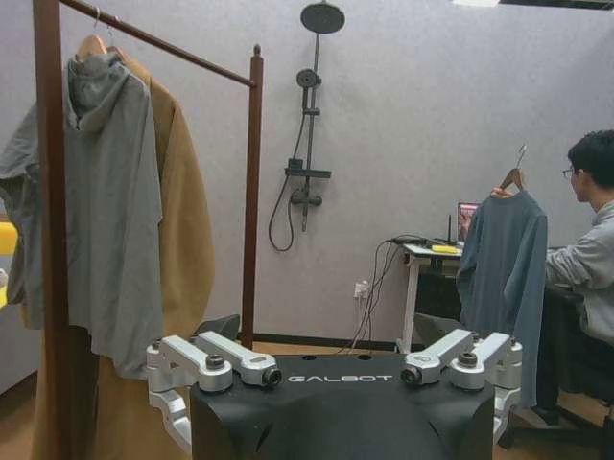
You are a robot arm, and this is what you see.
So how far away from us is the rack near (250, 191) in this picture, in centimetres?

146.2 cm.

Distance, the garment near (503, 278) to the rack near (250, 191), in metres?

0.951 m.

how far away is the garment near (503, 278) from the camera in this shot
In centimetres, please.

126.7 cm.

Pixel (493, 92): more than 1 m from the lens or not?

Yes.

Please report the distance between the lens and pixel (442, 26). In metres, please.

2.217 m.

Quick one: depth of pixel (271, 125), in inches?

91.0 in.

